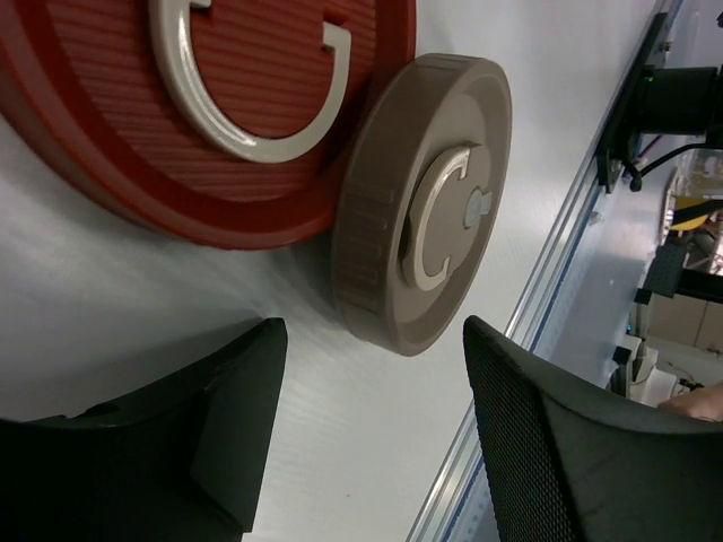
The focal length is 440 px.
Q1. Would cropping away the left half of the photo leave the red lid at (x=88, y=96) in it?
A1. no

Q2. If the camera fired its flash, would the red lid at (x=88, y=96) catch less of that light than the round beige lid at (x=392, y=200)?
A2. no

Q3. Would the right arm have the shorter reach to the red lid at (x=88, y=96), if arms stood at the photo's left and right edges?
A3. no

